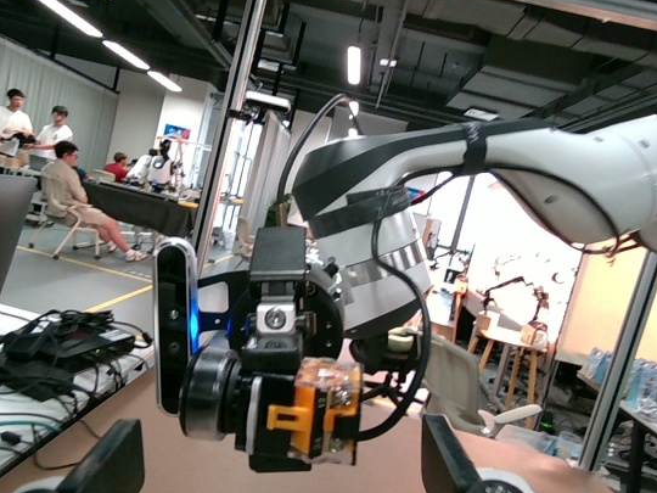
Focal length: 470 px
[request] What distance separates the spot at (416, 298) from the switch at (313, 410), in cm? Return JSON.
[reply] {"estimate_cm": 18.5}
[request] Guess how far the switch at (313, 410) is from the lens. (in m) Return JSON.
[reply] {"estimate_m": 0.263}
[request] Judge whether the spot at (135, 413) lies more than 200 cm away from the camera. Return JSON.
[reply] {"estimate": false}
